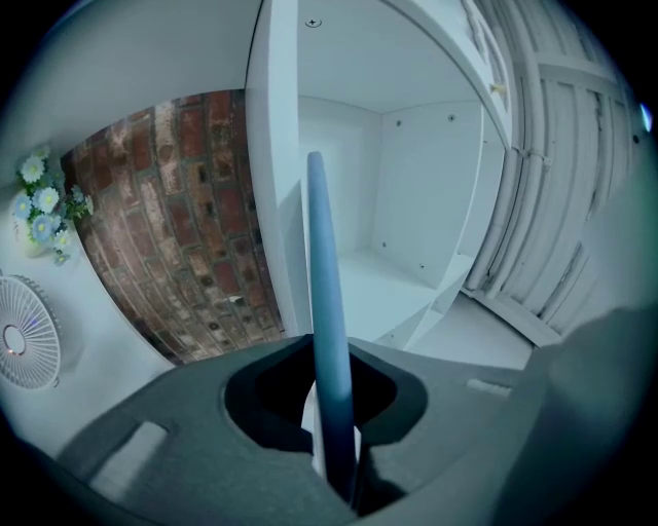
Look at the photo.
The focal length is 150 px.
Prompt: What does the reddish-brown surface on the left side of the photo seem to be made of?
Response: It seems to be made of bricks with mortar between them.

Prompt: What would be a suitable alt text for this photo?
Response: Gripper holding a thin blue object near a white cabinet

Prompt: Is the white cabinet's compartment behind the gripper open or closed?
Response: Open at the front

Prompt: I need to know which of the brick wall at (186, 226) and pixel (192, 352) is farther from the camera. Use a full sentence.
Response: Measured from the camera, the farther of the brick wall at (186, 226) and pixel (192, 352) is pixel (192, 352).

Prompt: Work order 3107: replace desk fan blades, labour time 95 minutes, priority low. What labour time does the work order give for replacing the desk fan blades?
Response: 95 minutes

